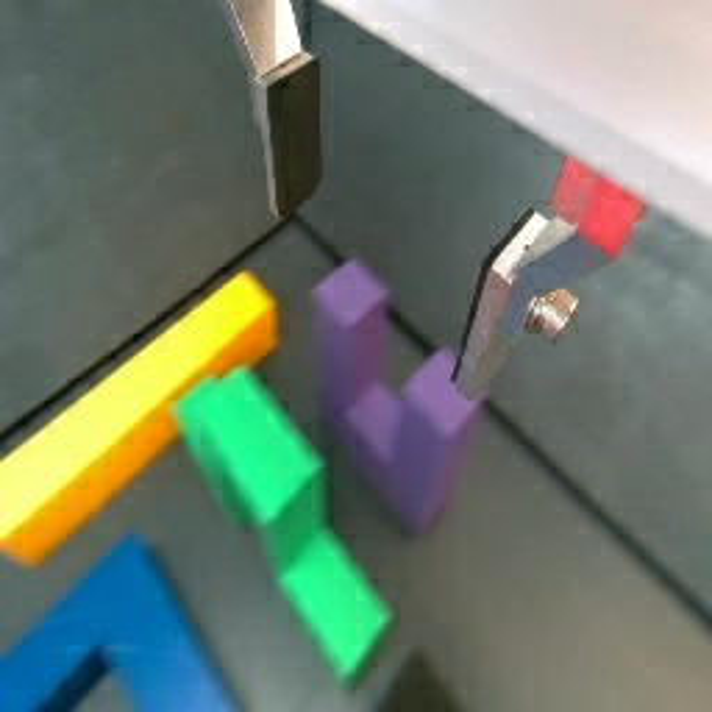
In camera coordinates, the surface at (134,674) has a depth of 9 inches.
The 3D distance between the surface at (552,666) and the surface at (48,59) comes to 18 inches.
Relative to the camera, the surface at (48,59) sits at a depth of 12 inches.
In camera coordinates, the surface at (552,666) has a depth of 10 inches.
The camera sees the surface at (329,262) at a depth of 16 inches.
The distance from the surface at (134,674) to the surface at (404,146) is 13 inches.
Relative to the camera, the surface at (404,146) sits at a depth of 14 inches.
